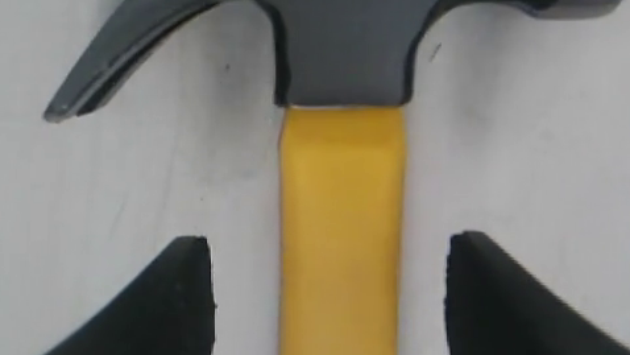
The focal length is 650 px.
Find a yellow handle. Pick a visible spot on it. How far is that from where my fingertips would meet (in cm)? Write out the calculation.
Where the fingertips would meet: pixel (331, 283), depth: about 12.0 cm
Yellow handle: pixel (342, 207), depth: about 12.2 cm
Ahead = object depth - fingertip depth = 12.2 - 12.0 = 0.2 cm
Right of the fingertips: about 0.2 cm
Down from the fingertips: about -1.4 cm
Distance = sqrt(ahead^2 + right^2 + down^2) = sqrt(0.2^2 + 0.2^2 + (-1.4)^2) = 1.4 cm
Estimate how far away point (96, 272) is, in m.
0.142
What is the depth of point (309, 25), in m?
0.115
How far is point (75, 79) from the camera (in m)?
0.116
